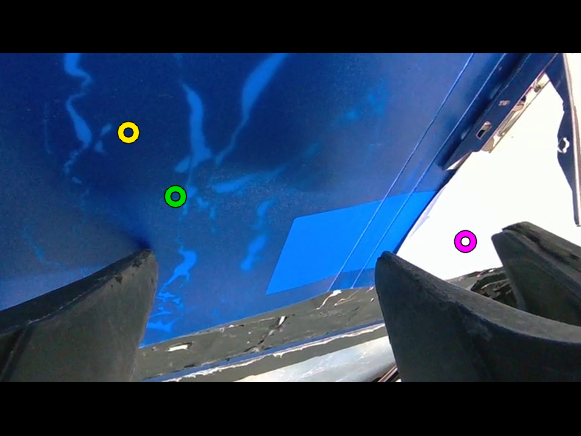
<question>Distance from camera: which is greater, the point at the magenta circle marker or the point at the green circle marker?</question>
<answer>The point at the magenta circle marker.</answer>
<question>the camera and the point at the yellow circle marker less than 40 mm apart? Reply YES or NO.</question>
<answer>NO.</answer>
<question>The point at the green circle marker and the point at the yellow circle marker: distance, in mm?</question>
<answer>Roughly 32 mm.</answer>
